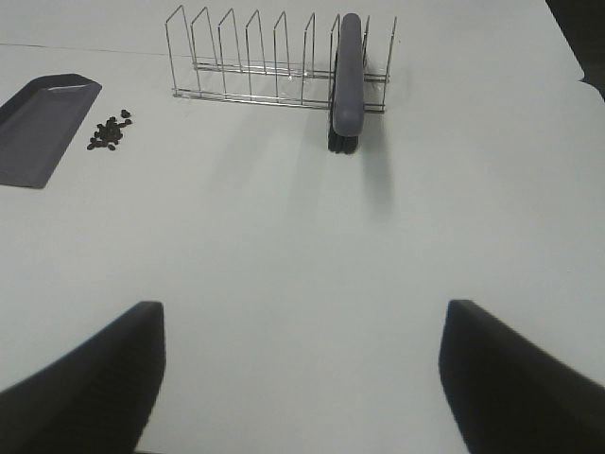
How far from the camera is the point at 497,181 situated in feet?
1.791

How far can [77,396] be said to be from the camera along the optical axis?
0.075 metres

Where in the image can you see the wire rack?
[266,62]

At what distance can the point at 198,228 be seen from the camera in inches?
19.59

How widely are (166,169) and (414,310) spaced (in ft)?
1.076

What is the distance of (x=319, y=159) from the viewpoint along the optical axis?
0.577m

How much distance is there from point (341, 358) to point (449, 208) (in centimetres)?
21.7

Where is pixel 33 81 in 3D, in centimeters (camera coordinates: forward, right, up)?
(68.8, -38.8, 18.6)

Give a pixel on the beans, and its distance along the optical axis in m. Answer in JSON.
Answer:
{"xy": [110, 131], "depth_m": 0.617}

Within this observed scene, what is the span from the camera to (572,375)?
0.082 meters

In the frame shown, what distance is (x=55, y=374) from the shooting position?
80mm

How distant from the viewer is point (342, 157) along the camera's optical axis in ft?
1.902

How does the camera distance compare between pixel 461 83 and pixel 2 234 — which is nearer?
pixel 2 234

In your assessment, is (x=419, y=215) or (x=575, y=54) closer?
(x=419, y=215)

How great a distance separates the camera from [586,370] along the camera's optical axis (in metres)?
0.386

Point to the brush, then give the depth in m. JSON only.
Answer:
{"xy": [347, 90], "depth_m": 0.429}

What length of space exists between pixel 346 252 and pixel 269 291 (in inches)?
3.48

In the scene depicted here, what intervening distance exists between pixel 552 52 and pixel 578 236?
404 mm

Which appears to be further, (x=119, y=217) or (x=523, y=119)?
(x=523, y=119)

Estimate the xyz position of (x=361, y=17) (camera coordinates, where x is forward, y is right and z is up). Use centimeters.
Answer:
(85.3, 10.5, 34.6)
